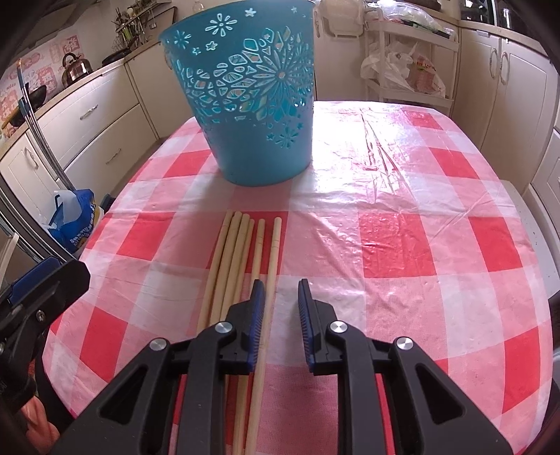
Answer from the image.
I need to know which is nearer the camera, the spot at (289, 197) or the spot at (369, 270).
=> The spot at (369, 270)
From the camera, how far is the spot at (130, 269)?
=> 15.3 centimeters
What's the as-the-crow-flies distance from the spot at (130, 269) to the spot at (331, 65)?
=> 112.7 centimeters
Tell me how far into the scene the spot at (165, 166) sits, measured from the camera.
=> 24.5 centimeters
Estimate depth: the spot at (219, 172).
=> 21.4 centimeters
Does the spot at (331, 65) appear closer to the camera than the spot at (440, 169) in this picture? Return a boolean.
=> False
